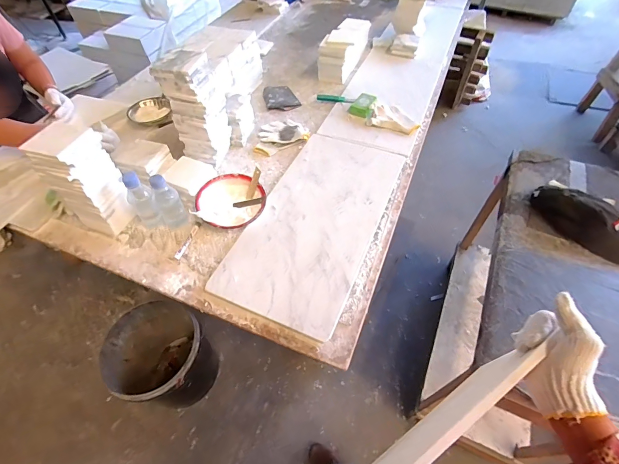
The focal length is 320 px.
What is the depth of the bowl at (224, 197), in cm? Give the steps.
Endpoints: (194, 202), (265, 202)
Real size ≈ 18.4 cm
Apparent size = 265 − 194 = 71 px
Distance from the camera = focal length × real size / apparent size = 320 × 18.4 / 71 = 82.9 cm
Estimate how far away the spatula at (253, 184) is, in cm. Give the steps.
Endpoints: (258, 167), (248, 199)
Real size ≈ 9.1 cm
Apparent size = √((258 − 248)² + (199 − 167)²) = 34 px
Distance from the camera = focal length × real size / apparent size = 320 × 9.1 / 34 = 85.6 cm
